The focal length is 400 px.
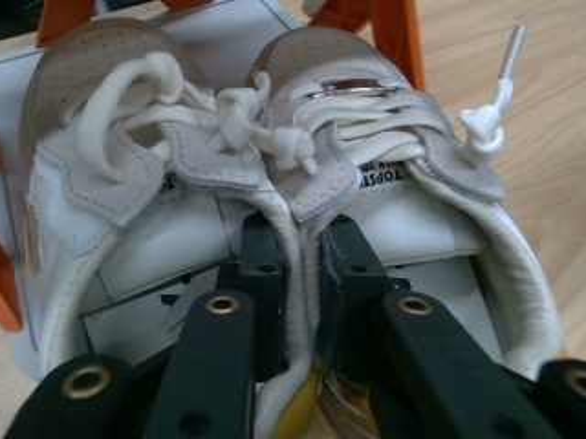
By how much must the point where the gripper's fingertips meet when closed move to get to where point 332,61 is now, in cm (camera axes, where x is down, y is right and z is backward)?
(-5.8, 1.3, -1.3)

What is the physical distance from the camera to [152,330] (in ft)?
0.334

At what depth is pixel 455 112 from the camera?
285mm

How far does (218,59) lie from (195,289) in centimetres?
23.6

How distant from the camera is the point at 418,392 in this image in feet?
0.188

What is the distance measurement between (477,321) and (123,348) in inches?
3.78

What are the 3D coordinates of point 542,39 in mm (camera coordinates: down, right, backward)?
(-147, 203, -342)

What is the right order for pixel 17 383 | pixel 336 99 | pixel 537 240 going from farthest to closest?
pixel 537 240
pixel 17 383
pixel 336 99

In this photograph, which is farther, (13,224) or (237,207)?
(13,224)

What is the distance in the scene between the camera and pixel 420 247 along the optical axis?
109mm

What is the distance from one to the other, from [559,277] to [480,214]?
149 millimetres

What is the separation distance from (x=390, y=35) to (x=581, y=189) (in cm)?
14.6

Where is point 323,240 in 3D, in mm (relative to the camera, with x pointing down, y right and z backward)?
(5, 7, -95)

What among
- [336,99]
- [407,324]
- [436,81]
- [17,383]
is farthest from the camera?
[436,81]

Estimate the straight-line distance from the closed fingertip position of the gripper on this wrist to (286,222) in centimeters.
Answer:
2.0

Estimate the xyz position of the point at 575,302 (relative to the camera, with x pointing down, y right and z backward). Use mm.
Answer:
(41, 139, -209)

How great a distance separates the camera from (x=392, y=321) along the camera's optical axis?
68mm

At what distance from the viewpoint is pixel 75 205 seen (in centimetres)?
8.5

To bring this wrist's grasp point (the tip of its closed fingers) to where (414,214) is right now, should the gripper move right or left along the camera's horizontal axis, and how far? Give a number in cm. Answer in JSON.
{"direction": "right", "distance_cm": 3.3}

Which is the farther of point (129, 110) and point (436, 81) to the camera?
point (436, 81)

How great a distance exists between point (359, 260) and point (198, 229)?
4.1 centimetres

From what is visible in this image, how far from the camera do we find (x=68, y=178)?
0.087 m

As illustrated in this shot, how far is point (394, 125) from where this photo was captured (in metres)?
0.108

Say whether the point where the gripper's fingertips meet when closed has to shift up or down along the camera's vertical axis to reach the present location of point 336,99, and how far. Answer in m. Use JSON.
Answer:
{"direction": "up", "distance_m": 0.040}

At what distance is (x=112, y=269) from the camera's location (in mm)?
94

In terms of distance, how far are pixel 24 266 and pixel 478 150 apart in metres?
0.206

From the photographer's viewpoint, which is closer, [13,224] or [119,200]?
[119,200]
